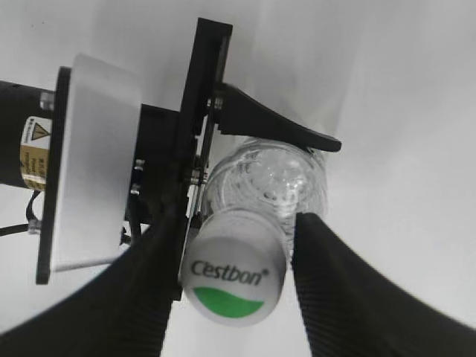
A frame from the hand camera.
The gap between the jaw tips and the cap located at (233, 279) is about 1.6 centimeters.
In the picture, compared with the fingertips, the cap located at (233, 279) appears lower.
